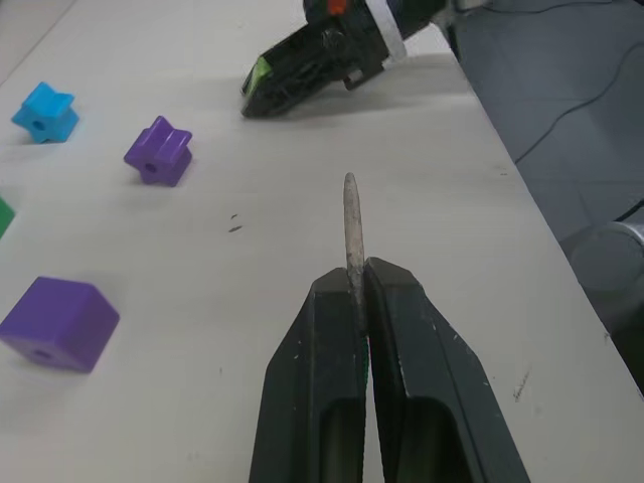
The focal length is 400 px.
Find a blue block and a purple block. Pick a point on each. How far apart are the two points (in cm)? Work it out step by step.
Blue block: at (45, 115), depth ≈ 26.8 cm
Purple block: at (61, 324), depth ≈ 15.7 cm
Offset in the image plane ≈ 14.7 cm
Depth offset = 26.8 - 15.7 = 11.1 cm
Straight-line distance = sqrt(offset in the image plane^2 + depth offset^2) = sqrt(14.7^2 + 11.1^2) = 18.4 cm
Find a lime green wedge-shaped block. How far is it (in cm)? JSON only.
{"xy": [7, 213], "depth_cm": 23.1}
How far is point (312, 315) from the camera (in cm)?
7.4
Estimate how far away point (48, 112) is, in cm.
27.0
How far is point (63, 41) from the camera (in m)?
0.398
